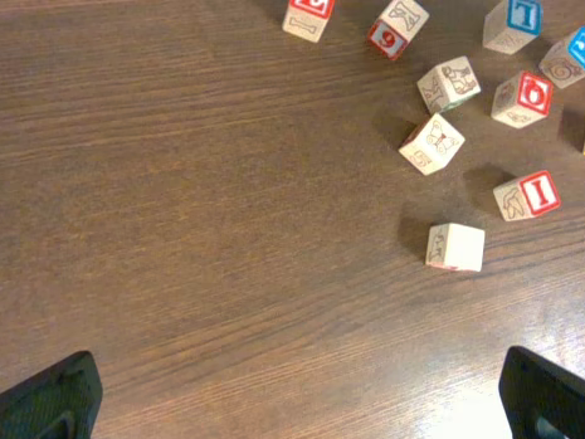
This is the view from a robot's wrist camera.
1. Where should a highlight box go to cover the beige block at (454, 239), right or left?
Right
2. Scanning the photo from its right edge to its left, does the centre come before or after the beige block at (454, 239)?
After
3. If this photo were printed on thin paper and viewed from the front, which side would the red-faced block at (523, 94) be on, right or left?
Right
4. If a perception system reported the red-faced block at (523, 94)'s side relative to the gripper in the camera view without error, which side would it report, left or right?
Right
